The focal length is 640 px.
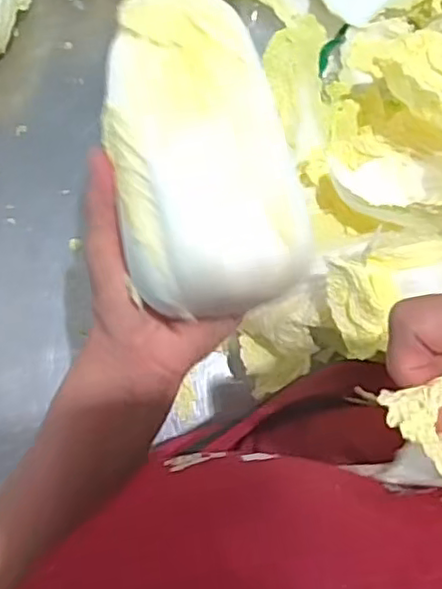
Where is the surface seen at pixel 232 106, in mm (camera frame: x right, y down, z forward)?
(5, -88, 288)

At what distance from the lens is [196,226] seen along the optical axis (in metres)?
0.276

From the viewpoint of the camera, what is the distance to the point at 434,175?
477 millimetres

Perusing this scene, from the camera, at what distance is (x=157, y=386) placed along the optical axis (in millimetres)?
340

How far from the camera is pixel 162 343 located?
0.338 metres

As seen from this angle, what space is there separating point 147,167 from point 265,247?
6.5 centimetres

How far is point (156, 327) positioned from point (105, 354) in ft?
0.096

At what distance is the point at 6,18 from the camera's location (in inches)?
23.08

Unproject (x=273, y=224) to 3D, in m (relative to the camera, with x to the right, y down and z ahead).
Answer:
(0.023, -0.032, 0.280)

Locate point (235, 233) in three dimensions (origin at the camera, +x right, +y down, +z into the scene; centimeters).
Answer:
(0.6, -2.8, 27.6)

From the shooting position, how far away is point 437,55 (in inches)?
19.46

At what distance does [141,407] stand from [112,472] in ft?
0.111

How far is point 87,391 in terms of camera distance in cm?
32.9

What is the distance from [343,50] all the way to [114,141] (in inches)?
13.86

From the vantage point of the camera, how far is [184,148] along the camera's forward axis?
281mm

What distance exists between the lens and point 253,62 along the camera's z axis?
12.11 inches
